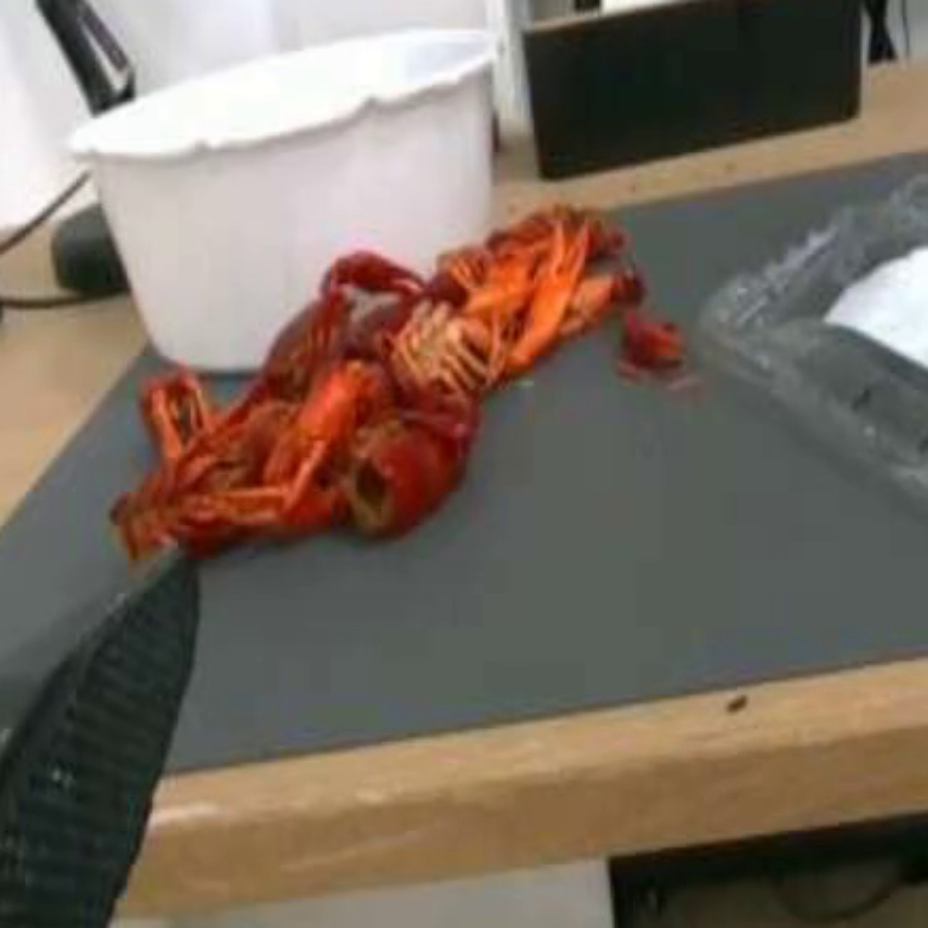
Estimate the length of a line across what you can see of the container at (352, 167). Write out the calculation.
Real size ≈ 18.7 cm
Opposite edges: (123, 264), (491, 110)
Size in the image = √((491 − 123)² + (264 − 110)²) = 399 px
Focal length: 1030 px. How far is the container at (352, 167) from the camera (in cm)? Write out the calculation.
Distance from the camera = focal length × real size / size in the image = 1030 × 18.7 / 399 = 48.3 cm
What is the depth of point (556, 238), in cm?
48.8
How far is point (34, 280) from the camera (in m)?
0.733
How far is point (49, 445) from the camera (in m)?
0.480
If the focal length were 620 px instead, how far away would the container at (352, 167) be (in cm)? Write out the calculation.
Distance from the camera = focal length × real size / size in the image = 620 × 18.7 / 399 = 29.1 cm
